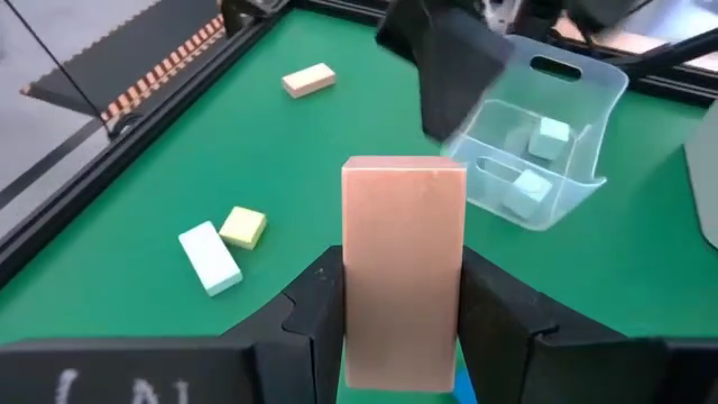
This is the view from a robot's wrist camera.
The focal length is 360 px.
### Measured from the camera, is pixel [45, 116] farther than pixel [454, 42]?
Yep

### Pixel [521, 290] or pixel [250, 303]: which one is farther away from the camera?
Pixel [250, 303] is deeper.

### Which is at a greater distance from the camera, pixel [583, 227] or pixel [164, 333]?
That's pixel [583, 227].

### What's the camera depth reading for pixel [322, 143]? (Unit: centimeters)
Pixel [322, 143] sits about 39.4 cm away.

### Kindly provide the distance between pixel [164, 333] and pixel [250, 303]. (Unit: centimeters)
6.5 cm

